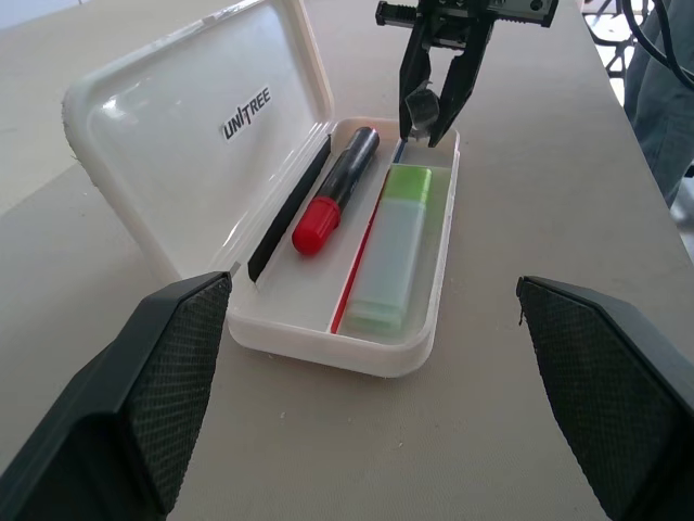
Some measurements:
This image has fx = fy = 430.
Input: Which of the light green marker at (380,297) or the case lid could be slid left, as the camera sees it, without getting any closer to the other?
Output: the case lid
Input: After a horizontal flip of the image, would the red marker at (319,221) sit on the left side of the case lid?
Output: yes
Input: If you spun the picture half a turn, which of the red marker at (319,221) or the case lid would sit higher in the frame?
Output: the red marker
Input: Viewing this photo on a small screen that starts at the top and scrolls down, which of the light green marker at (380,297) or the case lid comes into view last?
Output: the light green marker
